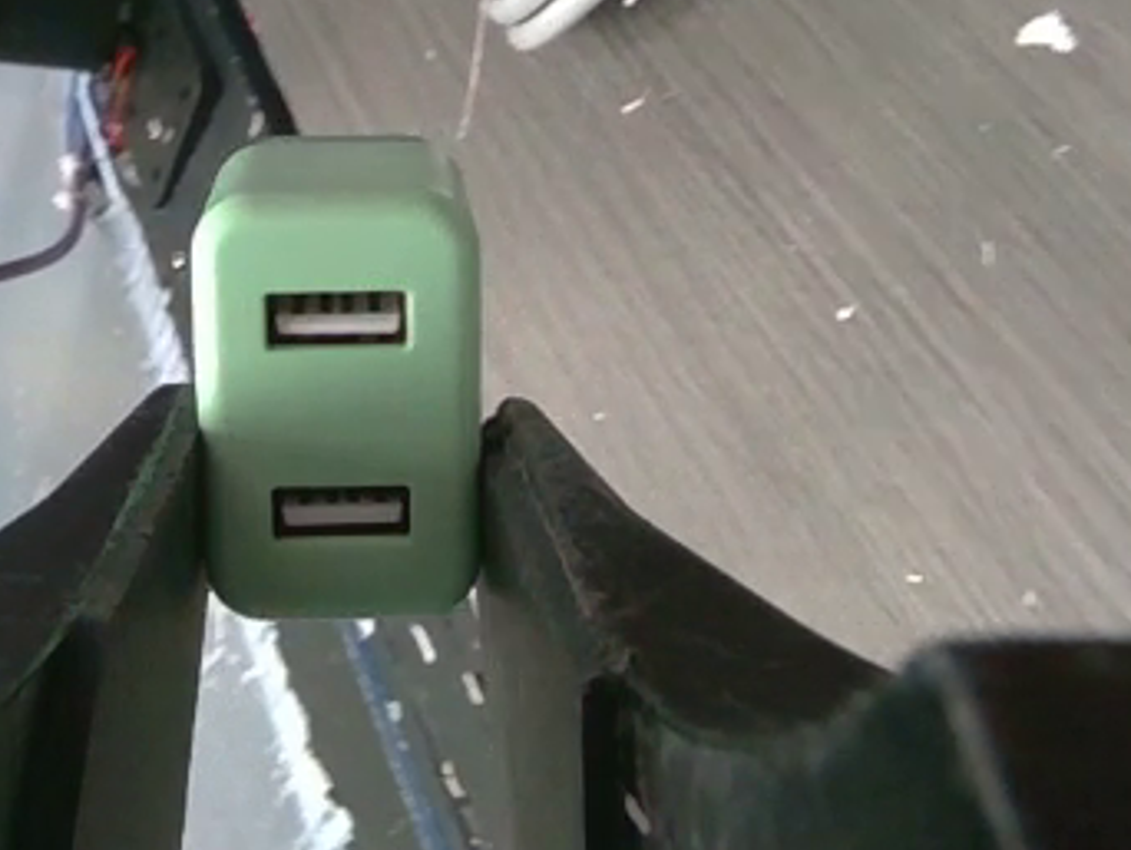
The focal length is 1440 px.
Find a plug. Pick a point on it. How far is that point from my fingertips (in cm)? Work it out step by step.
Where the fingertips would meet: pixel (340, 416), depth ≈ 14.9 cm
Plug: pixel (332, 239), depth ≈ 12.4 cm
Ahead = object depth - fingertip depth = 12.4 - 14.9 = -2.5 cm
Right of the fingertips ≈ 0.0 cm
Down from the fingertips ≈ -1.8 cm
Straight-line distance = sqrt(ahead^2 + right^2 + down^2) = sqrt((-2.5)^2 + 0.0^2 + (-1.8)^2) = 3.1 cm
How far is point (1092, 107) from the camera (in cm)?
22.5
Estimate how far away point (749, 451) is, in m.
0.29
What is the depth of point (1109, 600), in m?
0.22
